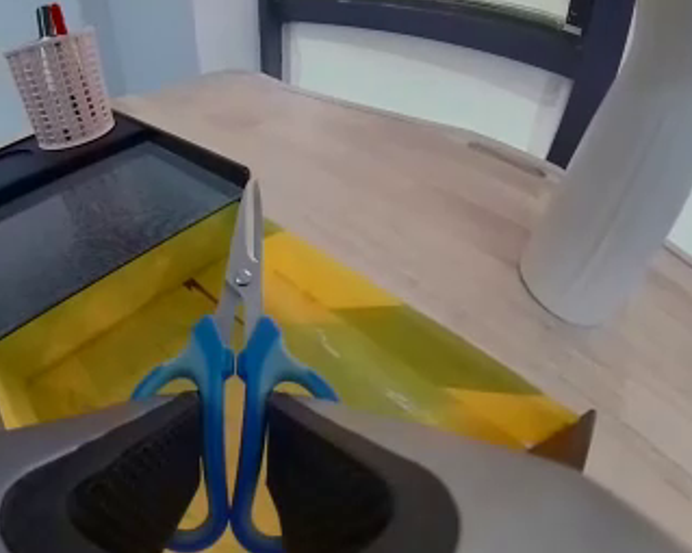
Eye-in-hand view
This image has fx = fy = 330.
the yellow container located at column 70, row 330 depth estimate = 14.4 cm.
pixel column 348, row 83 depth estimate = 93.5 cm.
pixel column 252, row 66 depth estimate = 91.6 cm.
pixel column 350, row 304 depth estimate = 21.4 cm.
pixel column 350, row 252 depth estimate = 28.1 cm.
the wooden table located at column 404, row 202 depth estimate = 34.6 cm.
